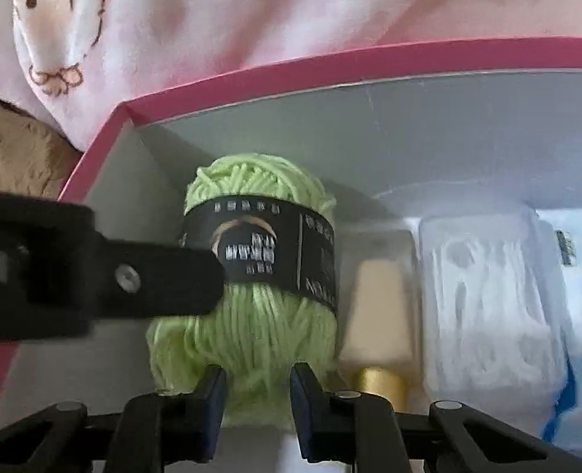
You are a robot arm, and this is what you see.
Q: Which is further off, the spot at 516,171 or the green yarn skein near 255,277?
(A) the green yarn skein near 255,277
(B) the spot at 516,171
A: B
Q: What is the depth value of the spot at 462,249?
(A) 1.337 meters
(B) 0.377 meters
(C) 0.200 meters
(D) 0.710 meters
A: C
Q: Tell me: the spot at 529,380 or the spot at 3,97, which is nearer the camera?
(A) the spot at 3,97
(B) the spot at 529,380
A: B
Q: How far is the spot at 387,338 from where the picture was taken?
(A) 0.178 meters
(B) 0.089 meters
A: A
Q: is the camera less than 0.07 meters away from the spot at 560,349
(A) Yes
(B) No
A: B
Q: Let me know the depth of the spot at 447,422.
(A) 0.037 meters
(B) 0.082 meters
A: B
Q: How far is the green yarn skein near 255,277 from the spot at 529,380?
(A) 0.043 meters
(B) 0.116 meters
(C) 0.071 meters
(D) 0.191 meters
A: B
